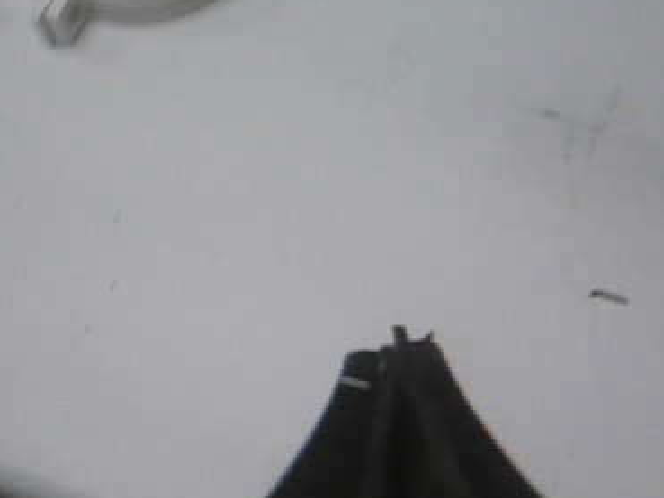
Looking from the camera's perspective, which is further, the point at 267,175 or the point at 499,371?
the point at 267,175

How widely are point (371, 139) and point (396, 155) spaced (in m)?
0.013

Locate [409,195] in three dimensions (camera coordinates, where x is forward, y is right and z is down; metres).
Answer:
(0.366, 0.032, -0.022)

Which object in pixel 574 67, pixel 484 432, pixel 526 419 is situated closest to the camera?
pixel 484 432

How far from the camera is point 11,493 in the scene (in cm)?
32.7

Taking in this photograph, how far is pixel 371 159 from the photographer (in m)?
0.373

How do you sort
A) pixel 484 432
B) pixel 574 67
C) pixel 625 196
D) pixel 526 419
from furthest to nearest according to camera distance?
pixel 574 67, pixel 625 196, pixel 526 419, pixel 484 432

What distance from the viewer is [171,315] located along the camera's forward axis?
0.349 meters

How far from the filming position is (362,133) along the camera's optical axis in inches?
14.86

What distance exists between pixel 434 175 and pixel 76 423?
0.168 metres

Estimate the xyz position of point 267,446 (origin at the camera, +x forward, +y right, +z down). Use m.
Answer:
(0.331, -0.023, 0.071)

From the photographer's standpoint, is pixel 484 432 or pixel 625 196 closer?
pixel 484 432

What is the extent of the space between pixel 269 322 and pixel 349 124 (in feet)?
0.305

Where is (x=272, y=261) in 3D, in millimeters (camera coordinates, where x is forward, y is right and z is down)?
(357, -24, 5)

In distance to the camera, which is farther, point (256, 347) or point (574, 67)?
point (574, 67)

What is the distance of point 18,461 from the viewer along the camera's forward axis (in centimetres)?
33.1

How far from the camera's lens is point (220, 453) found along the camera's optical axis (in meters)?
0.330

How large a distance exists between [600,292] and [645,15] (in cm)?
13.8

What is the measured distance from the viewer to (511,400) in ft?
1.098

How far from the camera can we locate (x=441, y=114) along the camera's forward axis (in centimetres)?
38.0

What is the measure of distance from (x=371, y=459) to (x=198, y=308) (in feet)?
0.882

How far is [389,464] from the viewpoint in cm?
9.0

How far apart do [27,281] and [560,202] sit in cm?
21.5
